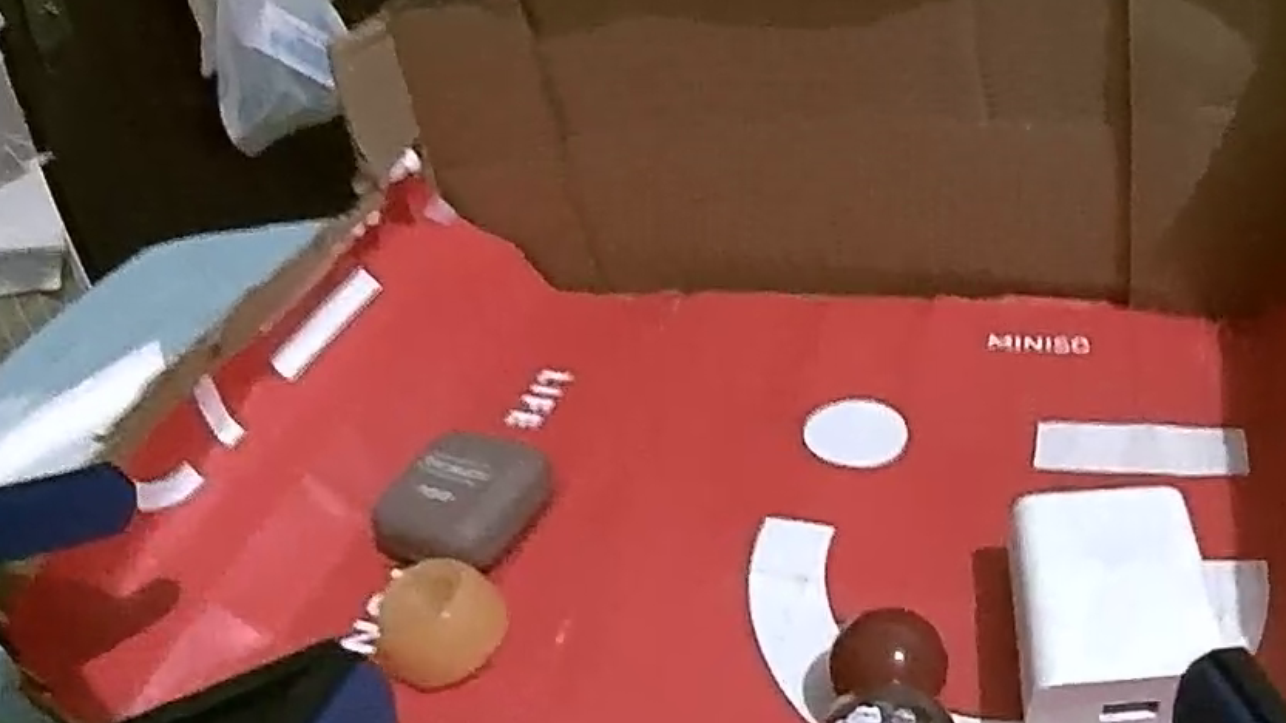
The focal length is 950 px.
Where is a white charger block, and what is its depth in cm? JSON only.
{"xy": [1107, 572], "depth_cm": 20.2}
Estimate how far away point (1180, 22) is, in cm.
26.0
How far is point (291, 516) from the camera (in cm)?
28.1
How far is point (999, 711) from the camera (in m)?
0.206
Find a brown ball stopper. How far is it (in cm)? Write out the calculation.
Pixel: (885, 649)
Endpoints: (831, 650), (945, 652)
Apparent size = sqrt((945 - 831)**2 + (652 - 650)**2) = 114 px
True size ~ 2.5 cm
Depth = focal length * true size / apparent size = 950 * 2.5 / 114 = 20.8 cm
